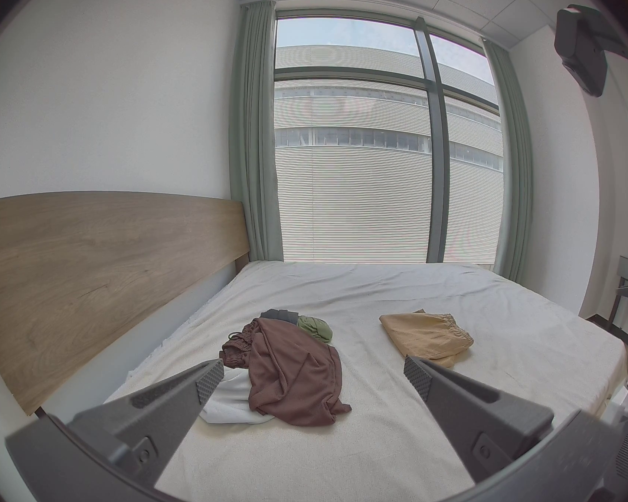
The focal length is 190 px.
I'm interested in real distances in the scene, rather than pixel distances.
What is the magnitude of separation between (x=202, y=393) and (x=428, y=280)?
4.223ft

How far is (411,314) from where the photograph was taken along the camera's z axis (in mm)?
615

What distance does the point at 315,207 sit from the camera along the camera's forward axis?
1.549m

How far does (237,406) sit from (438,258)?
5.796 feet

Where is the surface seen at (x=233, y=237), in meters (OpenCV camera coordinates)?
(-0.528, -0.096, 1.204)

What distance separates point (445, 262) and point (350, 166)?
1185 millimetres

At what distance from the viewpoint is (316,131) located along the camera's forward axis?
1.456m

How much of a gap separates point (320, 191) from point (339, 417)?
1474 mm

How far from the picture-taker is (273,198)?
139.6cm

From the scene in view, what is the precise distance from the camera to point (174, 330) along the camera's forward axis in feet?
1.902

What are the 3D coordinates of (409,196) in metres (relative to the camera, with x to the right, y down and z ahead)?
(0.822, -0.482, 1.547)

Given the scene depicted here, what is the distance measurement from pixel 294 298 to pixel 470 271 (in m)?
1.360

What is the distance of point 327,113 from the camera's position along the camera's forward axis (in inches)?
56.15

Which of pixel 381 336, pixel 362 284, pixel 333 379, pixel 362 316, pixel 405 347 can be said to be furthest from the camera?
pixel 362 284

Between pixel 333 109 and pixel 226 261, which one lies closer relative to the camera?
pixel 226 261

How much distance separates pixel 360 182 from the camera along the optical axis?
1.522 meters

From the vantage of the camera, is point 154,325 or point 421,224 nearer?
point 154,325

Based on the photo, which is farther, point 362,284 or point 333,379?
point 362,284

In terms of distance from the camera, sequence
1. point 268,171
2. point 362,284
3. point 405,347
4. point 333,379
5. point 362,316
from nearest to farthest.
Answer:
point 333,379 < point 405,347 < point 362,316 < point 362,284 < point 268,171

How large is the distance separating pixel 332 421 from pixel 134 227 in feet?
2.411

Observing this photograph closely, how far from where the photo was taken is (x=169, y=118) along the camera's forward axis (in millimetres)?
617

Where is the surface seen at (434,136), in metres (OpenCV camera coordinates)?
(1.069, -1.041, 1.418)

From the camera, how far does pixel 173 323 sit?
58.1cm
